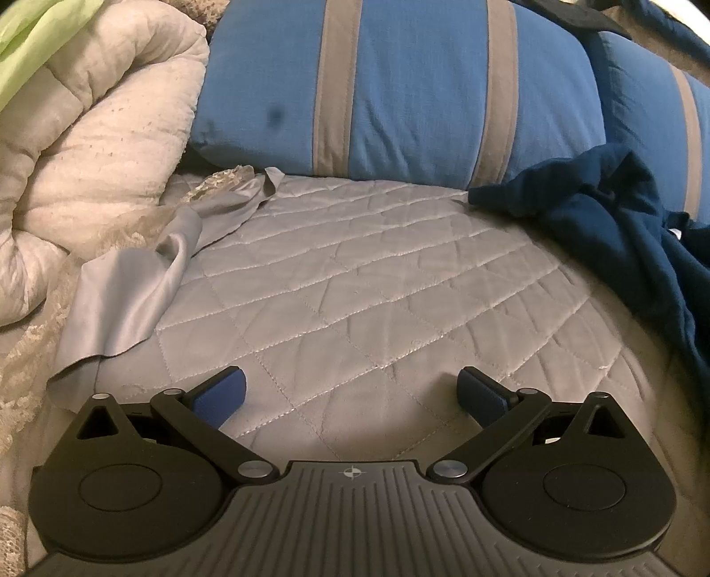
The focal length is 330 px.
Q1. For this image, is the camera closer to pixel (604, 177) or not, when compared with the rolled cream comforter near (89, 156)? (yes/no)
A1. no

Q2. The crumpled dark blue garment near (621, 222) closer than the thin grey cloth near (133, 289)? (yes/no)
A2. no

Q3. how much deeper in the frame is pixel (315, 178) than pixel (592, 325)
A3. 21.6 centimetres

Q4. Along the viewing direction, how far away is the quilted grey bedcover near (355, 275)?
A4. 22.9 centimetres

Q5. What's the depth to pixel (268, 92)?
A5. 31.4 centimetres

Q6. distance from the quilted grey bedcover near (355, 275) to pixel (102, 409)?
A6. 18.0 centimetres

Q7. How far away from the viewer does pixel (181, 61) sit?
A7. 26.3 centimetres

